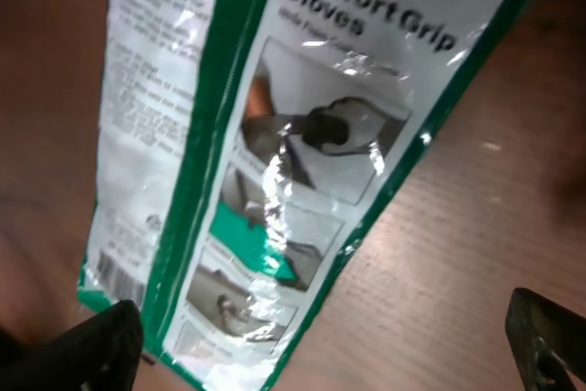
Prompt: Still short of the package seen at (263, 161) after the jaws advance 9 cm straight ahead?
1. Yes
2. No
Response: 2

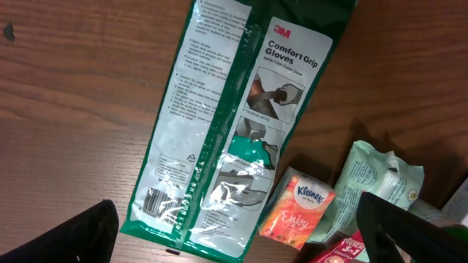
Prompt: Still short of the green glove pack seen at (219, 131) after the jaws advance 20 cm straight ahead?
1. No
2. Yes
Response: 1

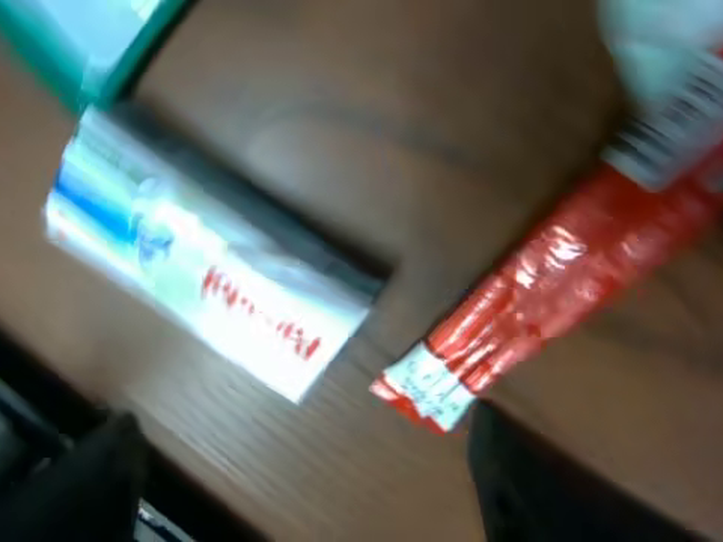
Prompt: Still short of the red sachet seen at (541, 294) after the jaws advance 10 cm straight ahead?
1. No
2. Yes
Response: 1

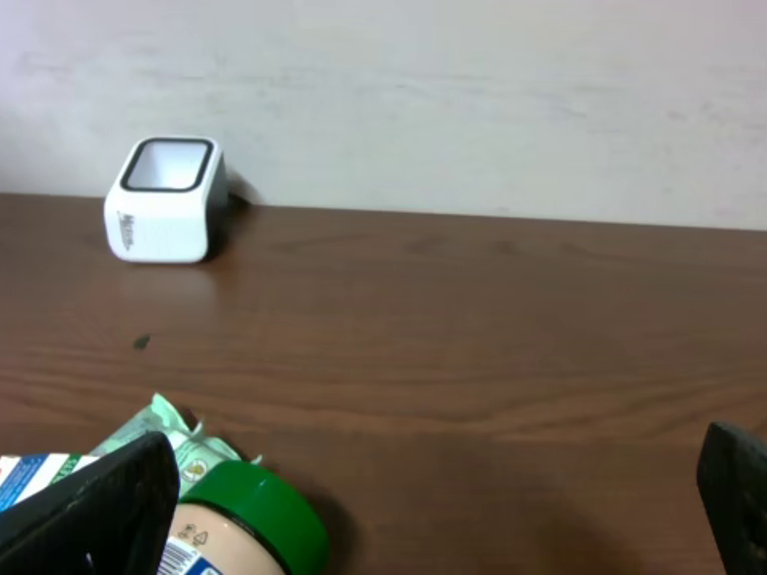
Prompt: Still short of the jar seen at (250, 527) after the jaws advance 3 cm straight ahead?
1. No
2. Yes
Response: 2

